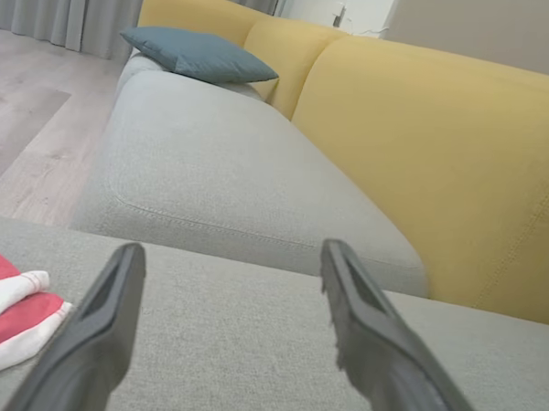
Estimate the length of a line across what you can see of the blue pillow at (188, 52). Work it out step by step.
Actual span ≈ 64.7 cm
Edge pixels: (121, 33), (276, 77)
Span in the image = √((276 − 121)² + (77 − 33)²) = 161 px
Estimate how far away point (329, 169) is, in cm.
102.6
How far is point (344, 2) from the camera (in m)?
2.23
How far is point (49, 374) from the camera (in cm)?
7.2
